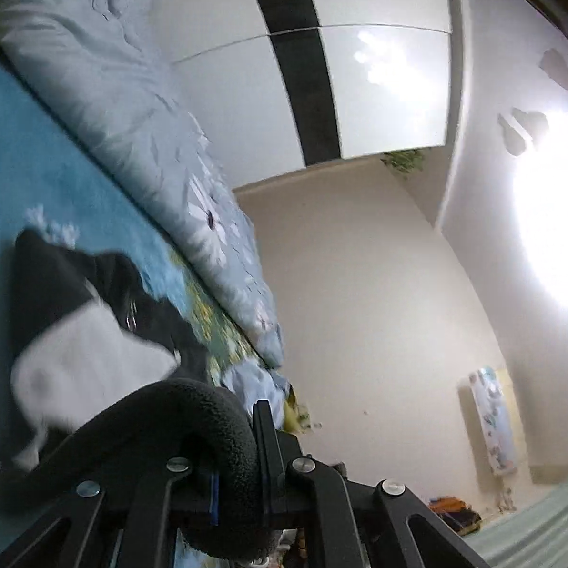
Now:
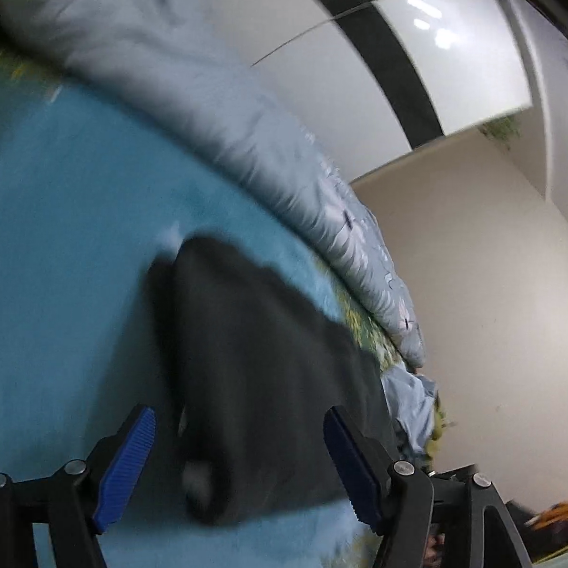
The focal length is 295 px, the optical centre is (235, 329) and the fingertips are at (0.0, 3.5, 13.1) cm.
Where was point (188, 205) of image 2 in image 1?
[57, 189]
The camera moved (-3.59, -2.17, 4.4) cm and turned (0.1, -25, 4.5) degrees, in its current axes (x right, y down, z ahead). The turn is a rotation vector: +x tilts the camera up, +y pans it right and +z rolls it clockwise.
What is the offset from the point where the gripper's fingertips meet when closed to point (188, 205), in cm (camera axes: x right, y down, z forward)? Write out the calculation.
Same point in image 1: (57, 189)
Lens distortion: too large to triangulate
Depth ≈ 28.6 cm
Right of the camera ≈ -4.9 cm
Down from the camera ≈ -13.0 cm
From the fingertips = (right, down, depth) − fingertips = (-4.9, -13.0, 28.6) − (0.0, 3.5, 13.1) = (-4.9, -16.5, 15.5) cm
If I closed now, would that point be between the fingertips? no
